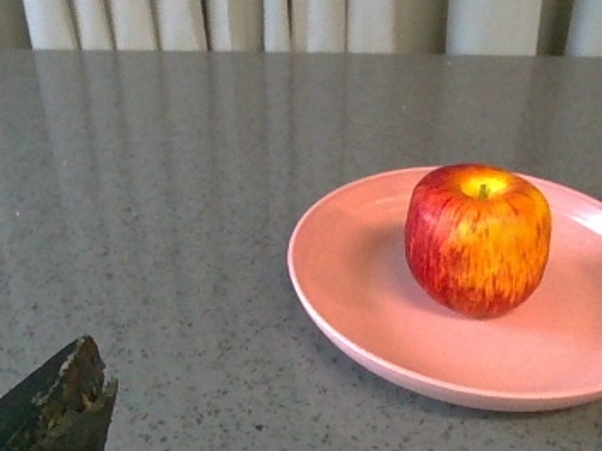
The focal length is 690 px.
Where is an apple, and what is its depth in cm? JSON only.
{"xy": [478, 231], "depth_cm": 30.6}
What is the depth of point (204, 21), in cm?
73.5
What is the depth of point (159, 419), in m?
0.29
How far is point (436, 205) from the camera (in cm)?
31.8
